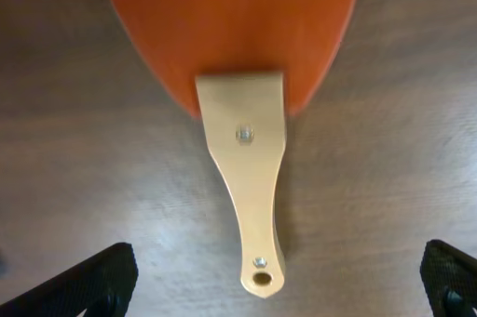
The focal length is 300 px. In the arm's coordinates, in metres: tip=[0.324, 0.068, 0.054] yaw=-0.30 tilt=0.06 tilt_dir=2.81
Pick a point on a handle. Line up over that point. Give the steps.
Handle: at (241, 102)
Spot straight below the gripper: (287, 162)
Offset right in the picture ≈ -0.018 m
Offset up in the picture ≈ 0.036 m
Picture right, in the arm's axes = (cos(yaw), sin(yaw)) = (cos(-0.30), sin(-0.30)) = (0.955, -0.296)
Picture up, in the arm's axes = (-sin(yaw), cos(yaw)) = (0.296, 0.955)
Move = offset right · picture right + offset up · picture up = -0.018 · (0.955, -0.296) + 0.036 · (0.296, 0.955) = (-0.007, 0.040) m
New position = tip + move = (0.324, 0.068) + (-0.007, 0.040) = (0.317, 0.108) m
Distance to move = √((-0.007)² + 0.040²) = 0.041 m
Lined up to begin with (within 0.02 m)? 0.041 ≥ 0.02, so no
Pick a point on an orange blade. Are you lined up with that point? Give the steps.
Orange blade: at (207, 27)
Spot straight below the gripper: (287, 162)
Offset right in the picture ≈ -0.030 m
Offset up in the picture ≈ 0.064 m
Picture right, in the arm's axes = (cos(yaw), sin(yaw)) = (cos(-0.30), sin(-0.30)) = (0.955, -0.296)
Picture up, in the arm's axes = (-sin(yaw), cos(yaw)) = (0.296, 0.955)
Move = offset right · picture right + offset up · picture up = -0.030 · (0.955, -0.296) + 0.064 · (0.296, 0.955) = (-0.010, 0.070) m
New position = tip + move = (0.324, 0.068) + (-0.010, 0.070) = (0.314, 0.138) m
Distance to move = √((-0.010)² + 0.070²) = 0.071 m
Lined up (within 0.02 m)? 0.071 ≥ 0.02, so no
